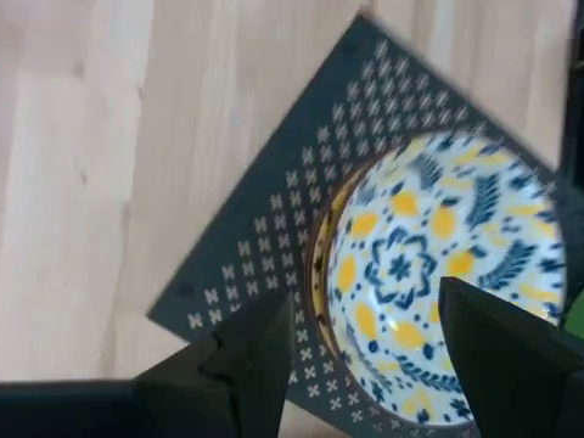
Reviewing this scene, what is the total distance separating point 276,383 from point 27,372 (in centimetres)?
33.6

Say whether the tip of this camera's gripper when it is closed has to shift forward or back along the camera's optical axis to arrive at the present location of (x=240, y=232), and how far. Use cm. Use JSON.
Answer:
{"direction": "forward", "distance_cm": 11.6}

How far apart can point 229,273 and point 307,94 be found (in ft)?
0.369

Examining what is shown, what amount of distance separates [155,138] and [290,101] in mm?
123

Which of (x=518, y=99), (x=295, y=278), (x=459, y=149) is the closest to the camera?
(x=459, y=149)

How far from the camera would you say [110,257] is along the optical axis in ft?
1.124

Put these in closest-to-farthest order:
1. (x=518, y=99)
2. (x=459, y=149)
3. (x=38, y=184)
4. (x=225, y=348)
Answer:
(x=225, y=348) → (x=459, y=149) → (x=38, y=184) → (x=518, y=99)

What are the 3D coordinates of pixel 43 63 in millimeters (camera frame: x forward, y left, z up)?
(336, 201, 126)

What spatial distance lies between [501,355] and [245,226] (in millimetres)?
169

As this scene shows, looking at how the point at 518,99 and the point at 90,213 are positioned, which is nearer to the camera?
the point at 90,213

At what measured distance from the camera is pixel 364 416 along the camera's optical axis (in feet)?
0.765

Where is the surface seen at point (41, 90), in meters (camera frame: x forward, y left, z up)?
(0.336, 0.201, 0.104)

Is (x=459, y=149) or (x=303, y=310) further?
(x=303, y=310)

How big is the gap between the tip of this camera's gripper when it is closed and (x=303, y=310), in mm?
127

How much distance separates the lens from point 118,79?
34.4cm

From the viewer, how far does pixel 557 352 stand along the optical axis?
59 mm

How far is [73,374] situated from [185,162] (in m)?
0.198

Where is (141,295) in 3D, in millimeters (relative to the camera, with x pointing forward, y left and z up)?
(346, 127, -65)

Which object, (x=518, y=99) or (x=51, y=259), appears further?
(x=518, y=99)

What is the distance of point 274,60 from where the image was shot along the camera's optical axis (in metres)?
0.363

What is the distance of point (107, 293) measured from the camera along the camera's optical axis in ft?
1.122

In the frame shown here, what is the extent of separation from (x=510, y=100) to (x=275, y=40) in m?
0.252

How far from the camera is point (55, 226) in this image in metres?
0.337

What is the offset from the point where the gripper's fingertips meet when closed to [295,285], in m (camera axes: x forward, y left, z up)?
(0.121, 0.018, -0.018)

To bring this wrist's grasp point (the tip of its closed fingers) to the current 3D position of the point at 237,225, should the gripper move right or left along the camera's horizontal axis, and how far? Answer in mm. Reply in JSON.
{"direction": "left", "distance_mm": 50}

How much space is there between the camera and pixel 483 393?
7.8cm

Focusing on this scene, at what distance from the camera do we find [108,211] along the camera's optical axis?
1.124 ft
